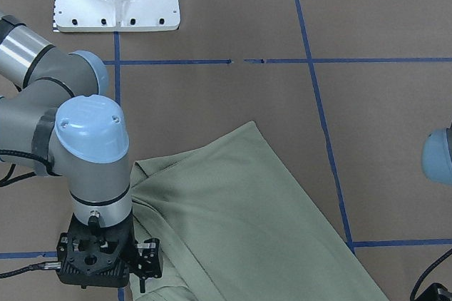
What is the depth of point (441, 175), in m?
0.650
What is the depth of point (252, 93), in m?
0.979
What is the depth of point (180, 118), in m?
0.951
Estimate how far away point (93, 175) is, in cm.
54.4
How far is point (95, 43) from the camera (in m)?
1.016
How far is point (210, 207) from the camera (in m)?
0.866
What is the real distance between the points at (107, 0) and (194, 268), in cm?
59.1
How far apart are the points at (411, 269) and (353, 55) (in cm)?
45.8
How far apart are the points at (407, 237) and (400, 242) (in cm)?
2.1
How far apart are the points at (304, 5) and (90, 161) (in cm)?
77.9
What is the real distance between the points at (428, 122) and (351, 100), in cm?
15.2
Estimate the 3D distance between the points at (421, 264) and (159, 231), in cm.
45.6
